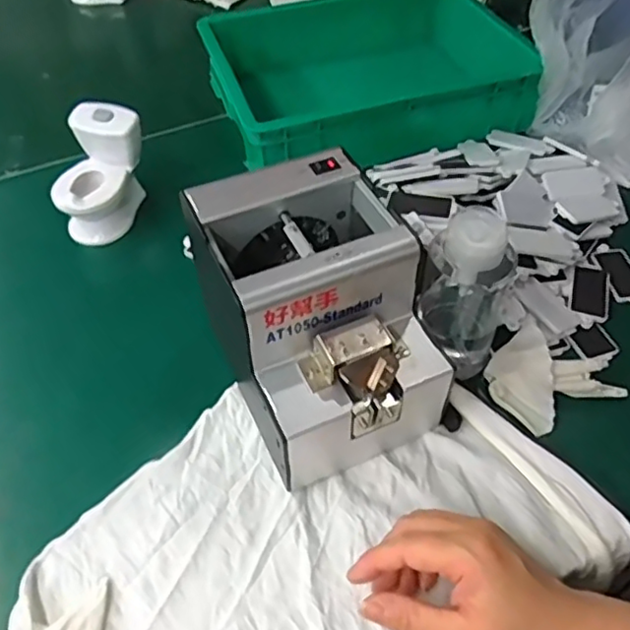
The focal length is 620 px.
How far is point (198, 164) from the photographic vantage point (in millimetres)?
710

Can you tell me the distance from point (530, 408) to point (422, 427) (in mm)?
85

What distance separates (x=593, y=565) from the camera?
41.6 cm

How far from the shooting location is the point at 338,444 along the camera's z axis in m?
0.45

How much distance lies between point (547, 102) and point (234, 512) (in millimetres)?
525

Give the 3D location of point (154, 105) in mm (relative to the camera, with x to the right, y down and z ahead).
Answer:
(-201, -261, 771)

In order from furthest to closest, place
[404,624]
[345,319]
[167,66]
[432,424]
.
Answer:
[167,66], [432,424], [345,319], [404,624]

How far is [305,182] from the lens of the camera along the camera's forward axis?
1.444ft

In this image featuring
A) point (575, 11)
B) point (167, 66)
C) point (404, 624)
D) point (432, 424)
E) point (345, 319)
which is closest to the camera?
point (404, 624)

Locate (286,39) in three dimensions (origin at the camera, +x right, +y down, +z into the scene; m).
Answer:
(-0.036, -0.350, 0.784)

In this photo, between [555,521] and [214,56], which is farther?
[214,56]

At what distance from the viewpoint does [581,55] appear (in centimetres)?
63.1

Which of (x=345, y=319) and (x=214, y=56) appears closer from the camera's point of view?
(x=345, y=319)

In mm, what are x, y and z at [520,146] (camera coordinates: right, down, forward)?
(219, -180, 662)

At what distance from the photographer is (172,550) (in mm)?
418

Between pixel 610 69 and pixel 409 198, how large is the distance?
27.3cm

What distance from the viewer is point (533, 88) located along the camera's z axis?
0.65 m

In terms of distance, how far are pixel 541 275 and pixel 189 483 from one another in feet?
1.14

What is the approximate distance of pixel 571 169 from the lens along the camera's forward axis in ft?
2.03

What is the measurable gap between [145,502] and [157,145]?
0.42 metres

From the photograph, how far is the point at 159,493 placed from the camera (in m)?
0.44

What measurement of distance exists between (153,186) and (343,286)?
39.5cm

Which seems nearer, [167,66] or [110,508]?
[110,508]
